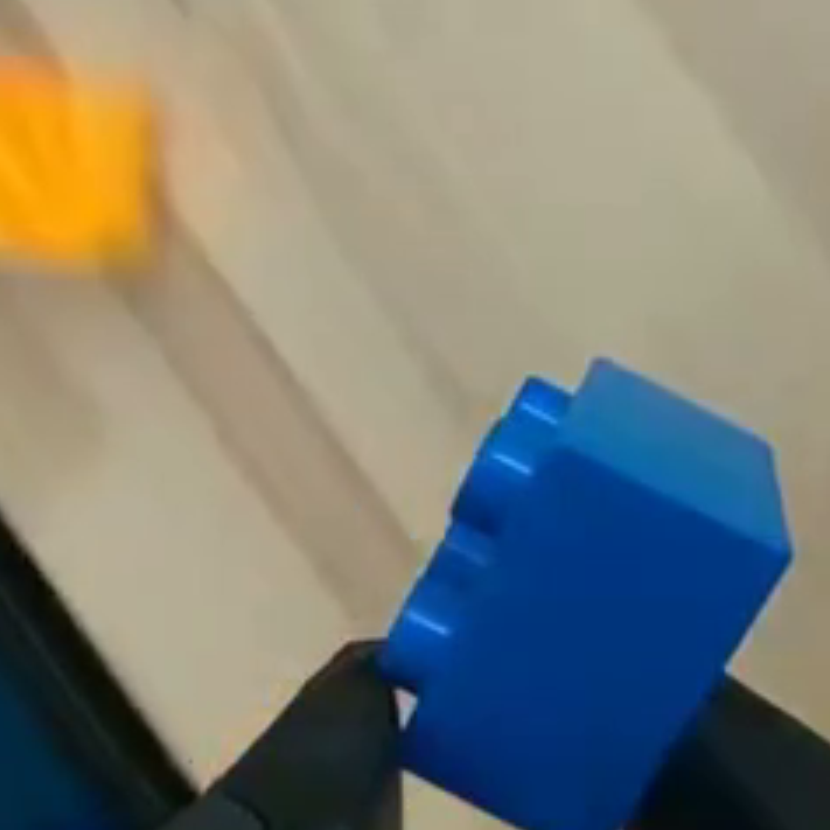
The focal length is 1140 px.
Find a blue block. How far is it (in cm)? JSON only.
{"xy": [607, 565], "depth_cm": 8.3}
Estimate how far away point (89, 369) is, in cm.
25.1
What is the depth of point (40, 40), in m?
0.231
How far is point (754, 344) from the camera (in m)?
0.187
